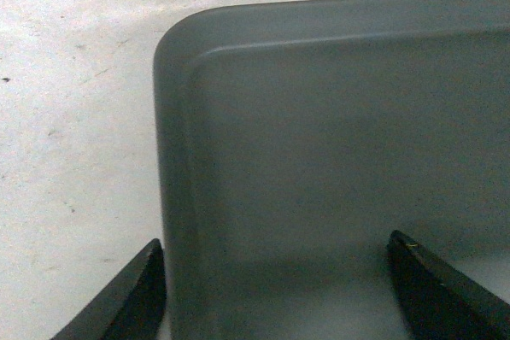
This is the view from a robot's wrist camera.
[request] Before grasping, in my camera's picture, do I need to go up or down to point straight at the tray at pixel (x=325, y=126)?
[reply] up
[request] how much do we shift the wrist sideways to center the fingers on the tray at pixel (x=325, y=126)
Use mm. Leave out the unit. Positive means right.
[reply] 24
[request] How much further along its pointing direction must the tool tip go to reach the level of the tray at pixel (x=325, y=126)? Use mm. Leave out the unit.
[reply] 52
